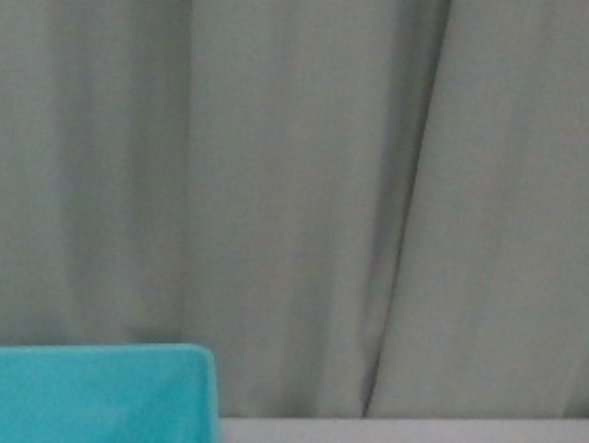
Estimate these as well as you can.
Prompt: From the grey curtain at column 164, row 79, how far is point column 75, row 225 in cm? Leave out the unit.
Response: 9.1

Prompt: For this image, determine the depth of the grey curtain at column 164, row 79. [cm] Leave out the unit.
Response: 44.4

Prompt: What's the z-distance of point column 168, row 285 from the camera in cm? Leave out the unit.
Response: 49.2

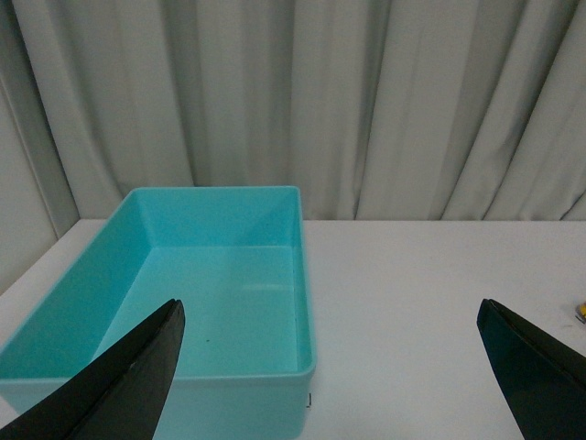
Prompt: From the bin at column 220, row 303, how far is point column 90, row 145 in cm? Leave out the unit.
Response: 32.5

Prompt: For this image, determine the depth of the bin at column 220, row 303. [cm] Leave out the unit.
Response: 45.9

Prompt: What's the z-distance of point column 373, row 408 from the camera in cm? Leave out the unit.
Response: 34.5

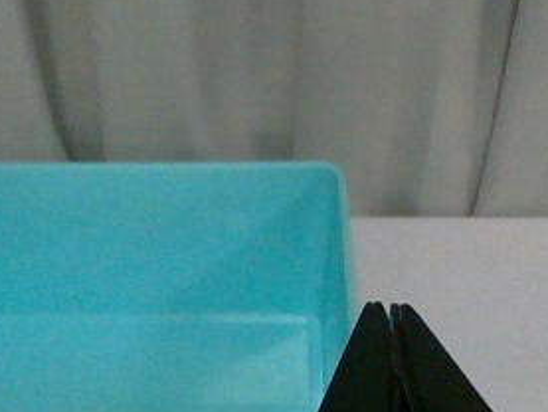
Prompt: From point column 456, row 4, how far is point column 177, row 38 in cm? Leave out the unit.
Response: 16.1

Prompt: For this image, determine the depth of point column 177, row 38. [cm] Leave out the unit.
Response: 44.9

Prompt: What's the z-distance of point column 113, row 58 from the camera in cm? Leave out the unit.
Response: 46.3

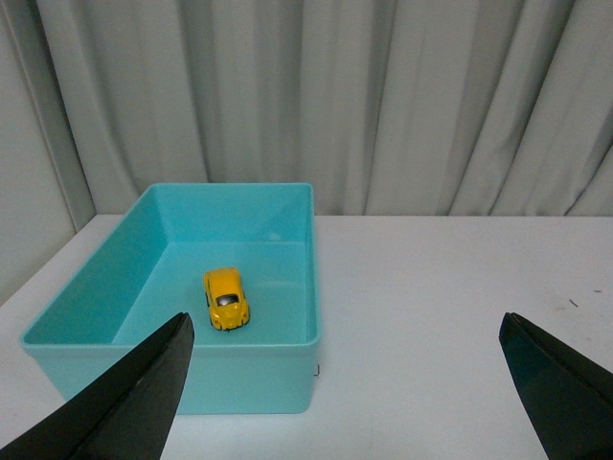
Prompt: From point column 107, row 145, how far is the toy at column 226, row 299 in cm? Leave out the unit.
Response: 34.7

Prompt: For this image, determine the depth of the toy at column 226, row 299. [cm] Leave out the unit.
Response: 42.6

Prompt: What's the z-distance of point column 553, row 392 from the camera in cm? Leave out the unit.
Response: 8.2

